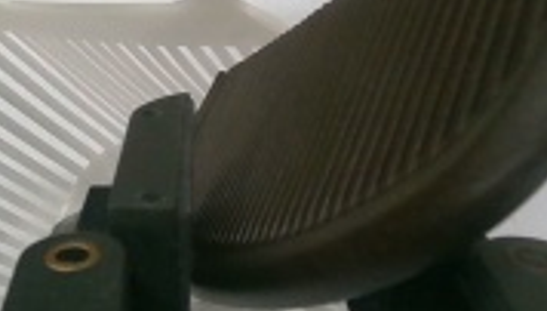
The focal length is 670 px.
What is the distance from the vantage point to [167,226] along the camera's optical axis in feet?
0.25

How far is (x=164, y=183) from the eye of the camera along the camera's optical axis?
0.262ft

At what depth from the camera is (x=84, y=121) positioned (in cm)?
22.9

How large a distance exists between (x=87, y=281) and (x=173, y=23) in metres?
0.09

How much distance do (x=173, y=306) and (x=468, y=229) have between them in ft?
0.12

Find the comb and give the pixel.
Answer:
[444,60]

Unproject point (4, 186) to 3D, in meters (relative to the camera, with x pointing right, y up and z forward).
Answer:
(-0.091, -0.011, 0.219)

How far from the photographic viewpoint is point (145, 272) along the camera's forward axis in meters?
0.08

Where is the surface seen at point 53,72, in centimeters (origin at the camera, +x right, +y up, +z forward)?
(-7.0, 2.6, 20.5)

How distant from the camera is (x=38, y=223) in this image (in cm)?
23.2

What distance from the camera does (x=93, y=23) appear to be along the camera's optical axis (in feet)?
0.53

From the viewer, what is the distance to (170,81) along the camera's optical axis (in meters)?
0.18

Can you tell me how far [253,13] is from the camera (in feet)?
0.43
